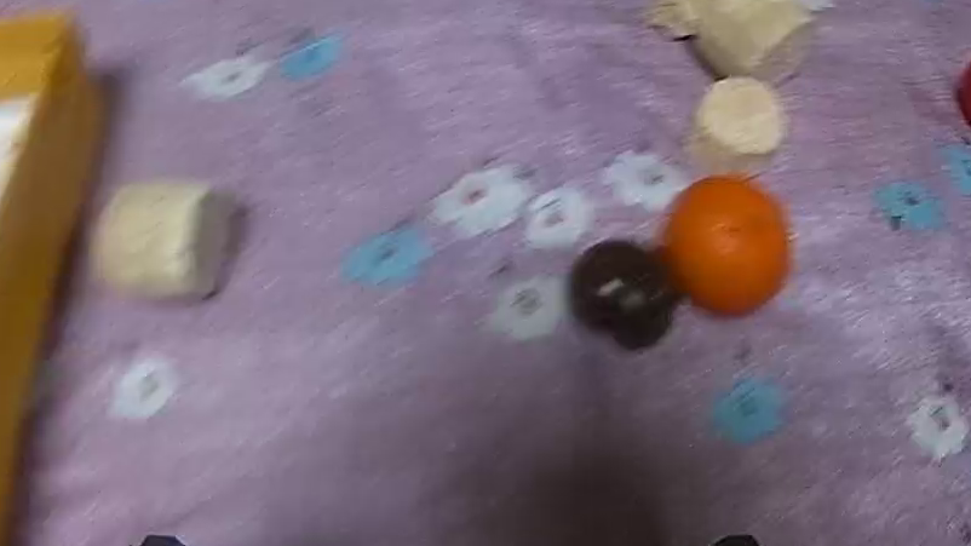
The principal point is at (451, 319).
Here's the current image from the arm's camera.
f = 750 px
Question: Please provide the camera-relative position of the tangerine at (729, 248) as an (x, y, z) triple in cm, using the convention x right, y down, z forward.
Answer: (6.7, -2.2, 16.5)

